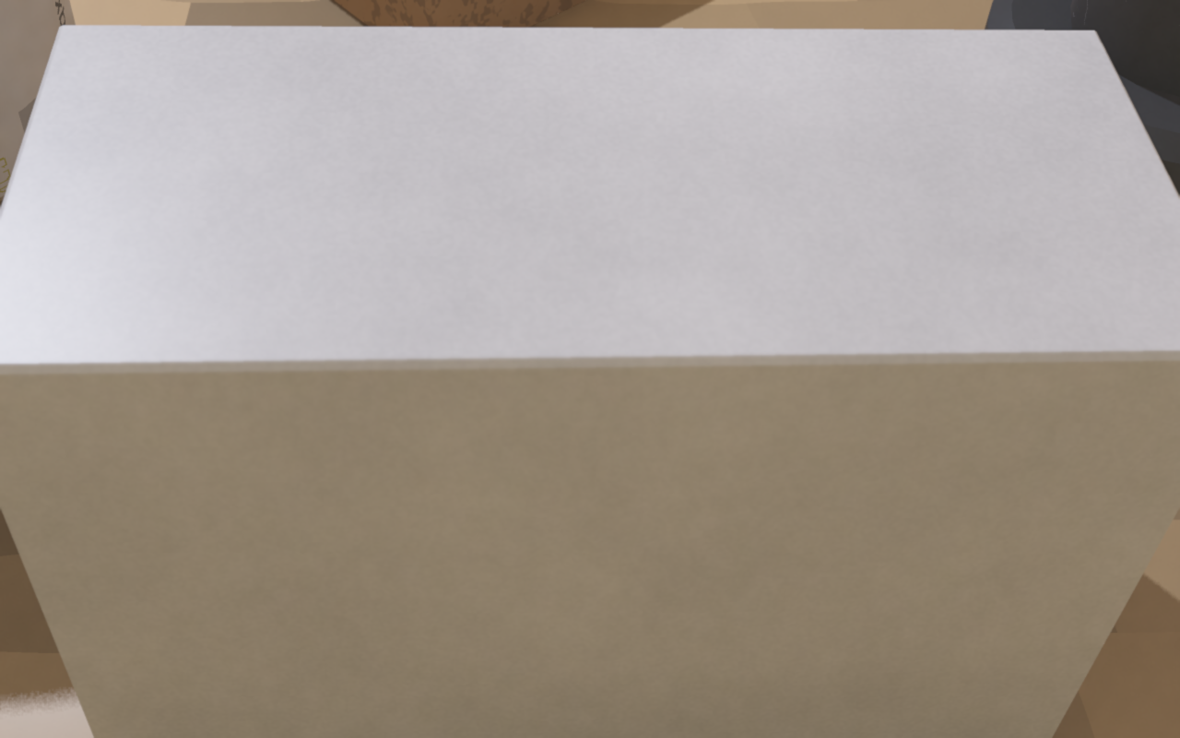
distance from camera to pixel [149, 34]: 19.5 cm
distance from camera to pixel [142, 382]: 15.7 cm
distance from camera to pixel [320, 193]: 17.5 cm
